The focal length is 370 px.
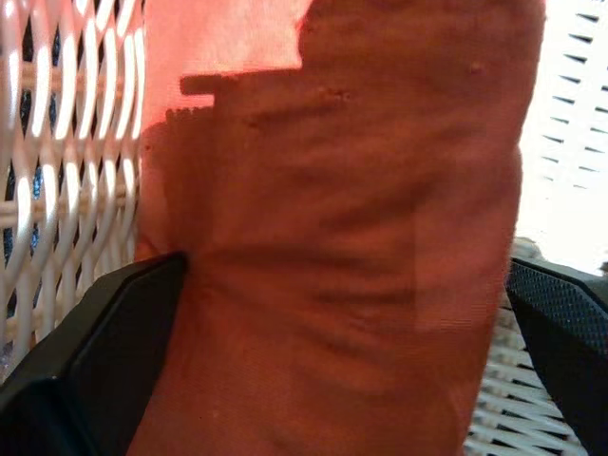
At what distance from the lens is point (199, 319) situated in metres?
0.10

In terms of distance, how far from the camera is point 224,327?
94 mm

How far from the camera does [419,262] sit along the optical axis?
0.269ft
